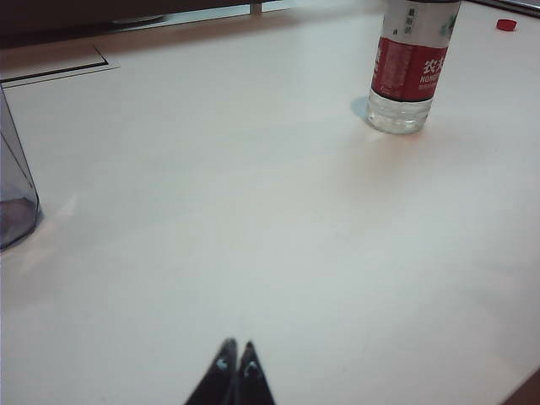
How far is it from the fingertips to the bottle near <418, 25>? -> 13.9 inches
